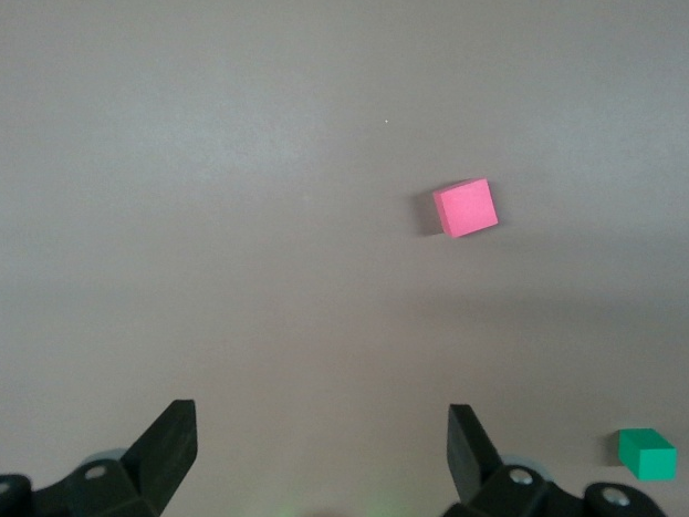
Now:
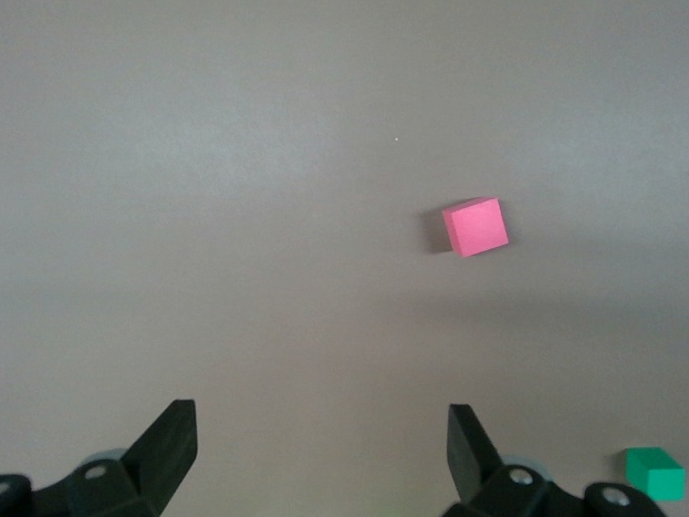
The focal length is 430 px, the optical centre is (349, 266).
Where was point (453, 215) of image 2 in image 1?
[443, 196]
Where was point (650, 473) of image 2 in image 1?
[642, 453]
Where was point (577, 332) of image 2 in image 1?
[570, 314]
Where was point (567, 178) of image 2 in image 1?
[558, 159]
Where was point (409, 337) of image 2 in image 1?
[401, 319]
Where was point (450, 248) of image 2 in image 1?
[441, 230]
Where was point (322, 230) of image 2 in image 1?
[313, 214]
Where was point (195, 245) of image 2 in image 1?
[188, 229]
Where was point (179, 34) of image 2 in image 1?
[169, 19]
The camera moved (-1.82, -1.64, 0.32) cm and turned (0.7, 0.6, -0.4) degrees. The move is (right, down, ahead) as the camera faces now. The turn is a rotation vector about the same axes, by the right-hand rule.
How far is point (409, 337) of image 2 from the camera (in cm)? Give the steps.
Same point in image 1: (401, 319)
Lens distortion: small
Without the rotation = (401, 319) rotated by (-0.7, -0.6, 0.4) degrees = (396, 325)
Shift in x = 396 − 409 = -13 px
Pixels from centre = 396 − 349 = 47 px
Depth = (focal length × move right − pixels from centre × move ahead) ÷ shift = (430 × (-1.82) − 47 × 0.32) ÷ (-13) = (-782.6 − 15.04) ÷ (-13) = -797.64 ÷ (-13) = 61.4 cm
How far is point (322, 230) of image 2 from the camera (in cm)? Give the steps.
Same point in image 1: (313, 214)
Lens distortion: small
Without the rotation = (313, 214) rotated by (-0.7, -0.6, 0.4) degrees = (309, 219)
Shift in x = 309 − 322 = -13 px
Pixels from centre = 309 − 349 = -40 px
Depth = (focal length × move right − pixels from centre × move ahead) ÷ shift = (430 × (-1.82) − (-40) × 0.32) ÷ (-13) = (-782.6 − (-12.8)) ÷ (-13) = -769.8 ÷ (-13) = 59.2 cm
